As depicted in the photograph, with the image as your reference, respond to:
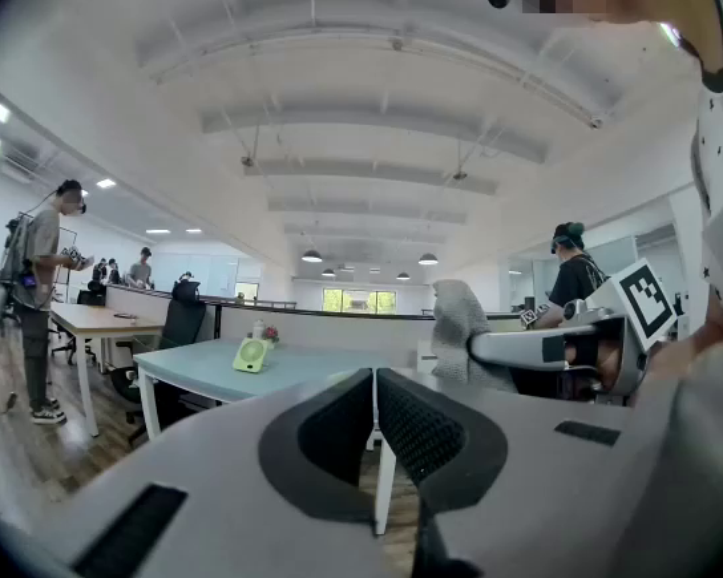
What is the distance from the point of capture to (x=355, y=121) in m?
2.180

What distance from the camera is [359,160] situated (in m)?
3.357

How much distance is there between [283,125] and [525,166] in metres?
4.149

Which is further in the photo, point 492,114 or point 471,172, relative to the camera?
point 471,172

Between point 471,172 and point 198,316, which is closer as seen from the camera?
point 198,316

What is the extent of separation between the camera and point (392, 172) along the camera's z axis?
11.676 feet

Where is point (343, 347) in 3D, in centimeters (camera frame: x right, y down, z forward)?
(-12.9, 42.1, 141.9)

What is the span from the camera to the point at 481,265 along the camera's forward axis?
450.7cm

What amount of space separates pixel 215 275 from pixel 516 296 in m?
8.089

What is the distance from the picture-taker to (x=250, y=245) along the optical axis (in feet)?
14.336

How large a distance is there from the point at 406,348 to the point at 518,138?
348.3 centimetres

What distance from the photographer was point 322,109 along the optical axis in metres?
2.148

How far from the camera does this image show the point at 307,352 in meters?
1.244

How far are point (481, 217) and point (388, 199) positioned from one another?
2416 millimetres

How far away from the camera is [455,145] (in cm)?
259.0

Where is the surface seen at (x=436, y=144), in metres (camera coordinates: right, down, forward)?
(1.222, -2.363, 2.665)

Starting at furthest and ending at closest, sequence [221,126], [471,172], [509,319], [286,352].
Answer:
1. [471,172]
2. [221,126]
3. [509,319]
4. [286,352]

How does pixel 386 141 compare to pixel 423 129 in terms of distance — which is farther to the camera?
pixel 386 141

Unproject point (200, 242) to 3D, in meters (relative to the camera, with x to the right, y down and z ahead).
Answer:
(-4.856, -1.304, 5.008)

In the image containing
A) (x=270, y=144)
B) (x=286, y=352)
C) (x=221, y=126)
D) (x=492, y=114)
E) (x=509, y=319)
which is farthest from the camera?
(x=270, y=144)

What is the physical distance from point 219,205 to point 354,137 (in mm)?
2710

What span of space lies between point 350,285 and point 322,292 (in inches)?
37.03

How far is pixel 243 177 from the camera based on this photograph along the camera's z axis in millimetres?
3553
